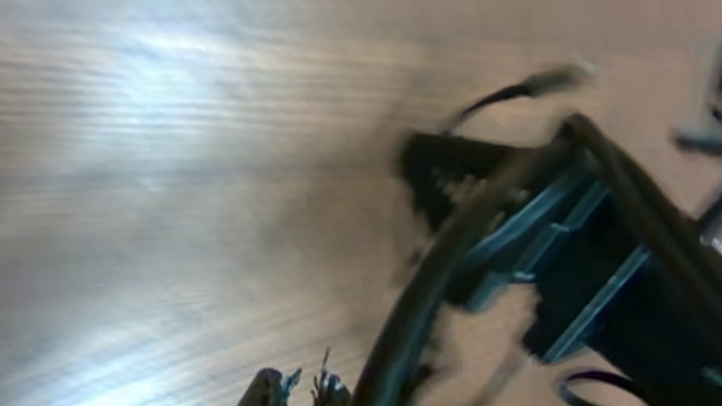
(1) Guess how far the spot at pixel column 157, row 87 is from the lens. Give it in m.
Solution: About 0.278 meters from the camera.
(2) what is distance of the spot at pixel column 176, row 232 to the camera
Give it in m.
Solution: The depth is 0.296 meters.
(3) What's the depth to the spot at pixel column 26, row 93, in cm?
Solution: Around 24.7 centimeters.
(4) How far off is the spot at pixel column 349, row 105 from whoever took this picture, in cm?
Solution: 34.0 centimeters from the camera.
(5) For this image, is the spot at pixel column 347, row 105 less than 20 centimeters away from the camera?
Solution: No.
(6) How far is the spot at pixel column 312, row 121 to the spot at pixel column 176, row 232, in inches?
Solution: approx 4.2 inches
